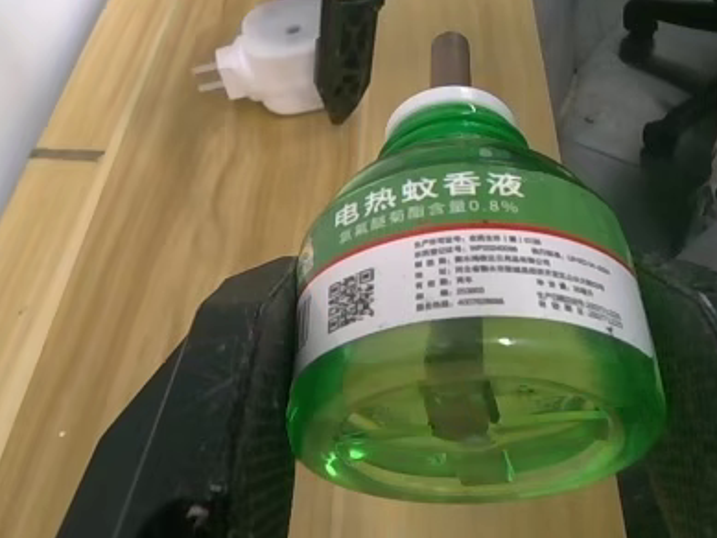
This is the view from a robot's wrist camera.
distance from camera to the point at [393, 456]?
Around 8.6 centimeters.
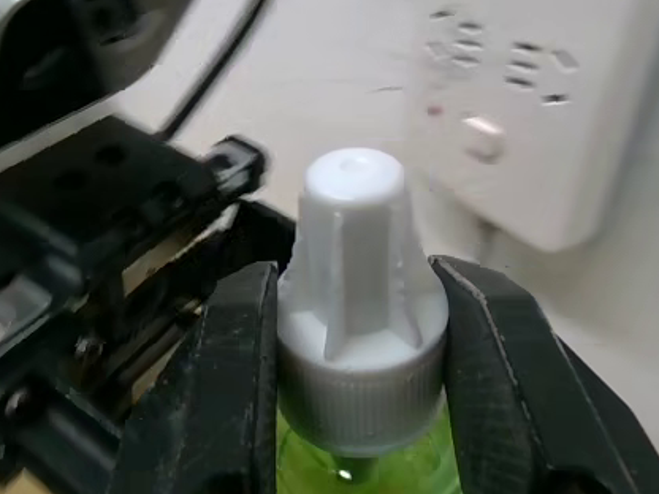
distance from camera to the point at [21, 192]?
Around 11.4 centimeters.
